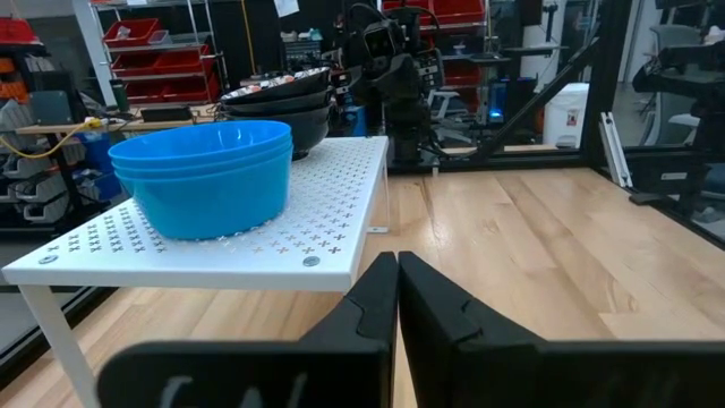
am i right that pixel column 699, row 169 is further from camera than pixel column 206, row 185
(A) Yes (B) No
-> A
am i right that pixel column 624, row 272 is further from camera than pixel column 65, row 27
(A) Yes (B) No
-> B
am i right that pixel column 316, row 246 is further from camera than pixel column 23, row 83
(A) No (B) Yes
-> A
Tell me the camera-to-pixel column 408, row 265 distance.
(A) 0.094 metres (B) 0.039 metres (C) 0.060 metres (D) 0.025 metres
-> A
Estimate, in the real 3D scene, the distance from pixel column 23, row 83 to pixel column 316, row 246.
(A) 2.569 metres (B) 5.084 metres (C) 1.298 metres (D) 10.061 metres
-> A
